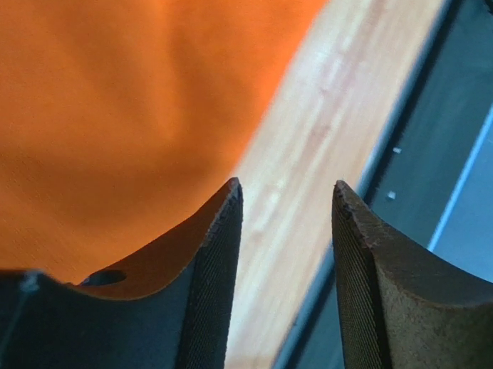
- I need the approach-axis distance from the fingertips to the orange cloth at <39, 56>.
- 4.0 centimetres.
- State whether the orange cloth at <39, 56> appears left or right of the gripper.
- Left.
